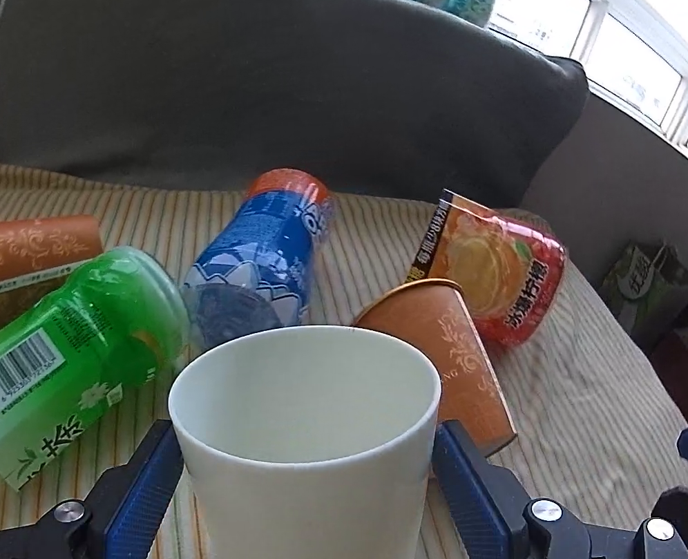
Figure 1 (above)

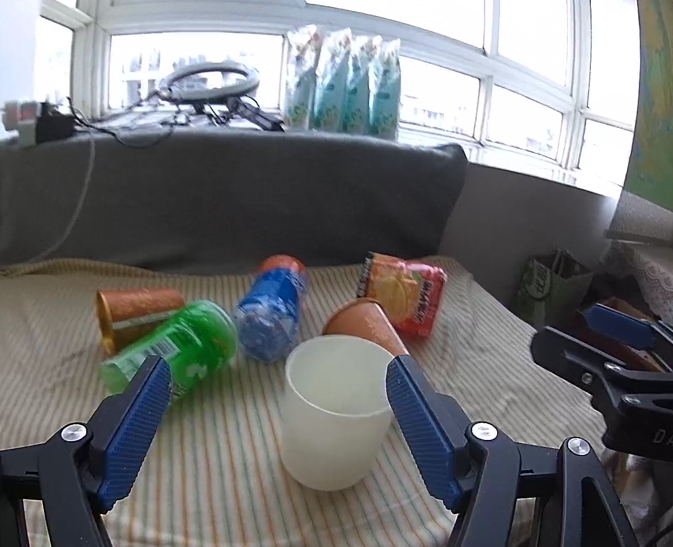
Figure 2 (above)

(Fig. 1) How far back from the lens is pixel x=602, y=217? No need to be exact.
About 57cm from the camera.
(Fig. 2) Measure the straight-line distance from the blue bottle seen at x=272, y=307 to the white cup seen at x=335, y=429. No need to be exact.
approx 16cm
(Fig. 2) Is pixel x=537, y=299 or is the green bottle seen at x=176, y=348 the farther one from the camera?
Pixel x=537, y=299 is the more distant one.
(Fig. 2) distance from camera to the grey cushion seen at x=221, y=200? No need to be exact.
Depth: 49cm.
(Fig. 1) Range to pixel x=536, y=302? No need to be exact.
I'd estimate 25cm.
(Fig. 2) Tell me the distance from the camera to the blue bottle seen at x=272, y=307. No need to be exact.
About 33cm from the camera.
